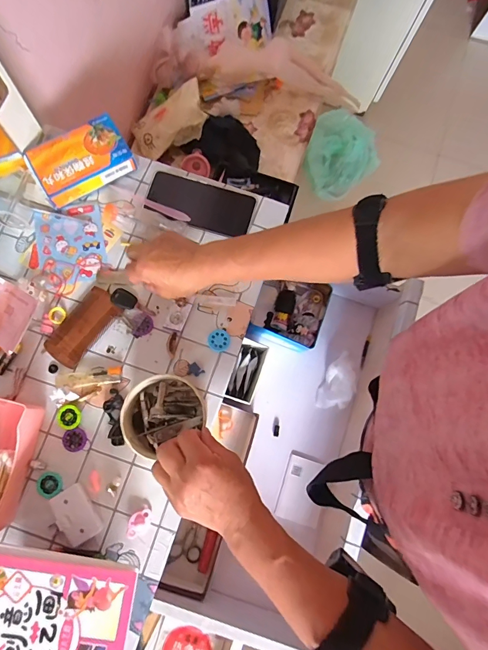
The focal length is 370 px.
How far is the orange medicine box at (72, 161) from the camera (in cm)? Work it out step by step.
Edges: (37, 183), (124, 139)
Real span ≈ 14.3 cm
Span in pixels = sqrt((124 - 37)^2 + (183 - 139)^2) = 97 px
Depth = focal length * real span / span in pixels = 370 * 14.3 / 97 = 54.5 cm
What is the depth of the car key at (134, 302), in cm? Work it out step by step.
Edges: (114, 305), (158, 310)
Real span ≈ 6.1 cm
Span in pixels = sqrt((158 - 114)^2 + (310 - 305)^2) = 44 px
Depth = focal length * real span / span in pixels = 370 * 6.1 / 44 = 51.3 cm
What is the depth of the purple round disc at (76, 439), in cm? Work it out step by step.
Edges: (61, 439), (88, 439)
Real span ≈ 3.5 cm
Span in pixels = 88 - 61 = 27 px
Depth = focal length * real span / span in pixels = 370 * 3.5 / 27 = 48.0 cm
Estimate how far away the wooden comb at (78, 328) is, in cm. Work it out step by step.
Edges: (110, 293), (54, 359)
Real span ≈ 11.9 cm
Span in pixels = sqrt((110 - 54)^2 + (359 - 293)^2) = 87 px
Depth = focal length * real span / span in pixels = 370 * 11.9 / 87 = 50.6 cm
